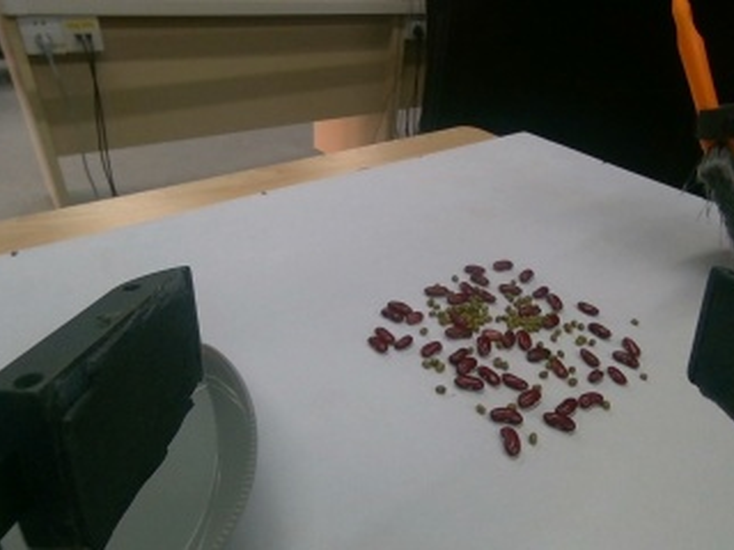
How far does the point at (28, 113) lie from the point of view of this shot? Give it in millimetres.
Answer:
1399 millimetres
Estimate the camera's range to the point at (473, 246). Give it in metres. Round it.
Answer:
0.41 metres
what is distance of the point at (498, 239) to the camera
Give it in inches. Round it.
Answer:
17 inches
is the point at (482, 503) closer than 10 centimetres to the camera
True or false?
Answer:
False
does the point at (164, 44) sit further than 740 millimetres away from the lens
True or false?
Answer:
True
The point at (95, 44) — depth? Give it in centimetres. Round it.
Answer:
131 centimetres
